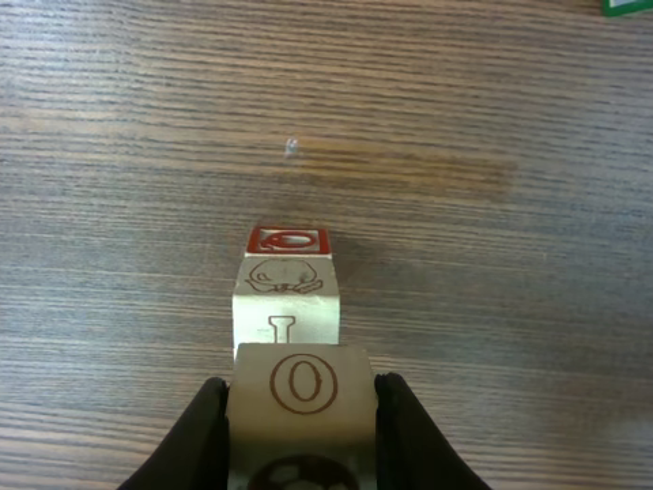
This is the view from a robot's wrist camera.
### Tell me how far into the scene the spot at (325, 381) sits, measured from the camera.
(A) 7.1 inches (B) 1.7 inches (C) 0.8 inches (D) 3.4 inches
D

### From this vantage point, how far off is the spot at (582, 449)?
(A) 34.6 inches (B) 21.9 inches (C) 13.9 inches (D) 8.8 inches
D

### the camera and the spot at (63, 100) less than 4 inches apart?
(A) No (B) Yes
A

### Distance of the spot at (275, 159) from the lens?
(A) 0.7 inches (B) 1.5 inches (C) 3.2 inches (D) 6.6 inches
D

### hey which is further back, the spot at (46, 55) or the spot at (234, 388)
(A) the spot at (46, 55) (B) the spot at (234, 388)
A

